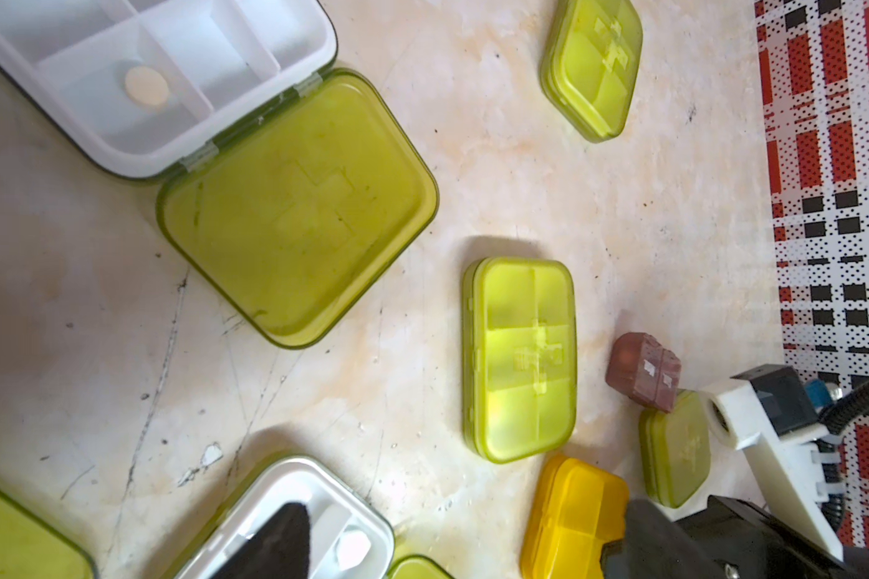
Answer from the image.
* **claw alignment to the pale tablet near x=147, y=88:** left: 9.7 centimetres; up: 8.0 centimetres
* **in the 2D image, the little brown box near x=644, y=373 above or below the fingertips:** above
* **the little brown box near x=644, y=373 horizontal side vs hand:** right
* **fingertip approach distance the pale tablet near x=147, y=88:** 7.8 centimetres
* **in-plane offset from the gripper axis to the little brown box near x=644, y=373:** right: 12.3 centimetres; down: 8.9 centimetres
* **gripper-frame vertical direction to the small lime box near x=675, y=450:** down
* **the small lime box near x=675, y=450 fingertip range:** 27.4 centimetres
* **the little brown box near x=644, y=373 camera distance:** 28.2 centimetres
